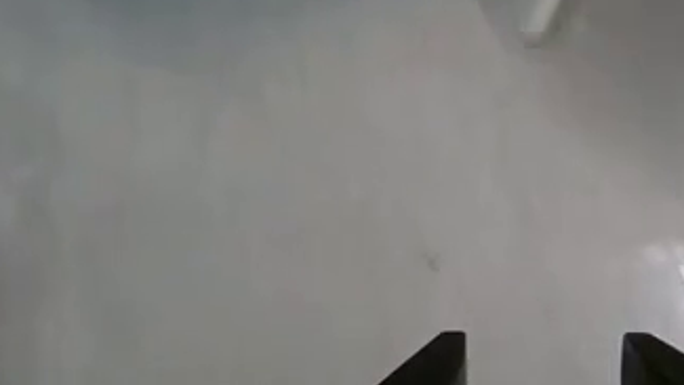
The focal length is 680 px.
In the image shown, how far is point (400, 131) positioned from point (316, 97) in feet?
0.159

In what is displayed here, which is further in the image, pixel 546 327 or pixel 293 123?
pixel 293 123

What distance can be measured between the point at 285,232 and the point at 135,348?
87 millimetres

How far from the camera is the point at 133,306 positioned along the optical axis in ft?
1.128

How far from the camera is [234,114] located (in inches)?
14.41

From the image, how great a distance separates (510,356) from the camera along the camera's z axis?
0.923 feet

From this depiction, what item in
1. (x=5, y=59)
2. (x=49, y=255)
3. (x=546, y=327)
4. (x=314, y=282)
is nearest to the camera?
(x=546, y=327)

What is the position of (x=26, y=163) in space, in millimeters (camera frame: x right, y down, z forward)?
(-159, -14, 392)

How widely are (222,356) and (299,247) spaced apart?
61mm

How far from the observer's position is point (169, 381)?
1.064 feet

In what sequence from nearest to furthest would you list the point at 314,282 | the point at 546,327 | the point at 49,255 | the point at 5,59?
the point at 546,327 → the point at 314,282 → the point at 49,255 → the point at 5,59

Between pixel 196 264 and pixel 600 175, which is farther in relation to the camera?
pixel 196 264

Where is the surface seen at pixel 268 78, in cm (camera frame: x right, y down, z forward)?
(-3.5, -5.7, 36.8)

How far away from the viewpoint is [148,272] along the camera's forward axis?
13.70 inches

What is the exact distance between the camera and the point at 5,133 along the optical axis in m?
0.403

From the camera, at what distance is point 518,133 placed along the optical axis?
1.040 ft

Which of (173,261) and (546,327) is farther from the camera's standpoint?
(173,261)

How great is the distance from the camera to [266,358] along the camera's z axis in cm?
31.4

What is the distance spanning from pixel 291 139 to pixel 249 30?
0.231 ft

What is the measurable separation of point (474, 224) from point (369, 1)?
136 millimetres

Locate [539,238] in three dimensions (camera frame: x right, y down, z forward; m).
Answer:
(0.089, 0.021, 0.296)

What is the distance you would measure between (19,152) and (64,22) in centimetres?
7.8

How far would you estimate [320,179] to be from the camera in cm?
33.9
